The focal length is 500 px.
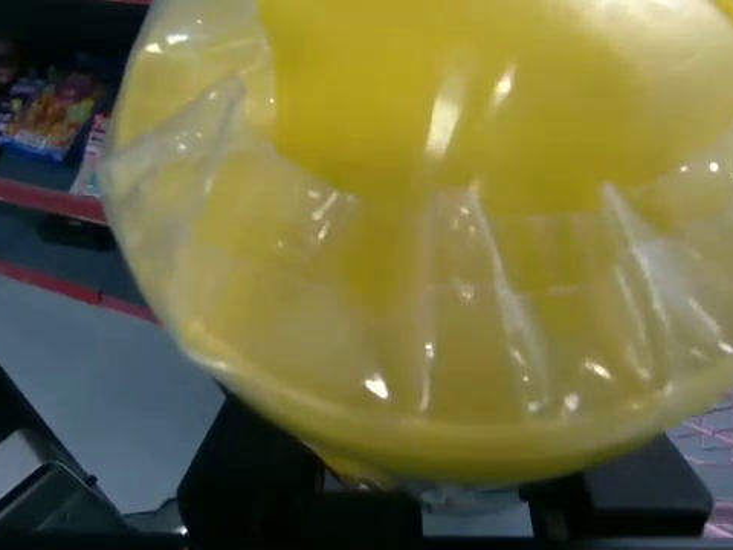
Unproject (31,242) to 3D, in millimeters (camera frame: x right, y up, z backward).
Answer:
(-877, 86, -1319)

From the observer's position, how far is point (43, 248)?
4.268 feet

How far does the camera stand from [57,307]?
1330mm

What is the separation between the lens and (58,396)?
48.74 inches

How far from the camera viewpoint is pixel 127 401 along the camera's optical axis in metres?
1.203

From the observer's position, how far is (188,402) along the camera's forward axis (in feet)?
3.856

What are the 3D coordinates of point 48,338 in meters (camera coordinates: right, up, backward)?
(-0.823, -0.164, -1.302)

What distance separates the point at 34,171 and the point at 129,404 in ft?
1.942

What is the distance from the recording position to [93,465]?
1.162 metres

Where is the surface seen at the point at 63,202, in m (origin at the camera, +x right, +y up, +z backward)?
(-0.504, 0.121, -0.837)

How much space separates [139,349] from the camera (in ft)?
4.062

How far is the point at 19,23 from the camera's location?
3.108 feet

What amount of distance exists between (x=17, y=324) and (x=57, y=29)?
2.631 feet

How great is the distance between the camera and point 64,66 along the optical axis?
3.076ft
